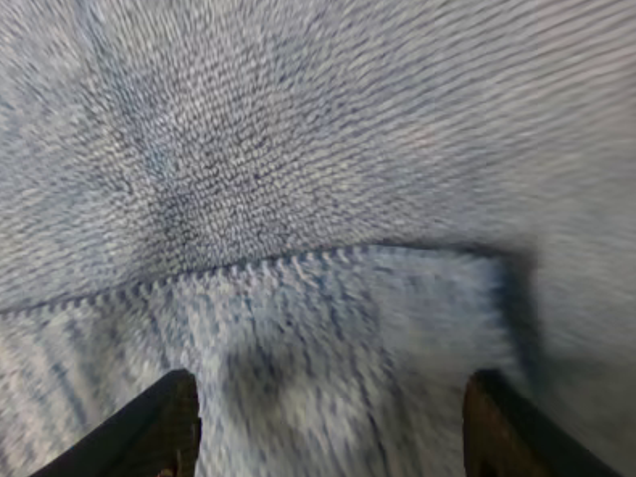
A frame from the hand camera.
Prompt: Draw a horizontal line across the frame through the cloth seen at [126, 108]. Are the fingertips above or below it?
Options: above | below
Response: below

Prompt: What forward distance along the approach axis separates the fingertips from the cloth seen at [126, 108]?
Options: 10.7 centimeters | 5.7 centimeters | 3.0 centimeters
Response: 3.0 centimeters

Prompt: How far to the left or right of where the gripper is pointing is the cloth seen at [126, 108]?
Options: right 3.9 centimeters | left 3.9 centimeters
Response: left 3.9 centimeters

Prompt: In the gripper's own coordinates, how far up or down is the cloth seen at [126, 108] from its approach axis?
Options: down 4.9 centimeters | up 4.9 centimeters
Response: up 4.9 centimeters

